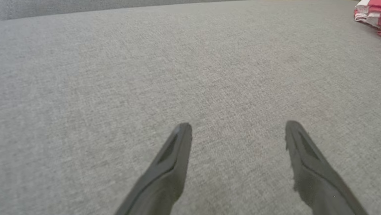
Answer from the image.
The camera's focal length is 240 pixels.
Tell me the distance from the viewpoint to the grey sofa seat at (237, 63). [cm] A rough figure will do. 19
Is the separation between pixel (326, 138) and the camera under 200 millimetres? yes
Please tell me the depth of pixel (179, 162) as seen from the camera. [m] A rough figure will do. 0.09
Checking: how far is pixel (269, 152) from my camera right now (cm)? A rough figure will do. 13
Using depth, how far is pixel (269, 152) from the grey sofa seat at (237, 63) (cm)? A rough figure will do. 9
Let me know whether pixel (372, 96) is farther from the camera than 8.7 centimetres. yes
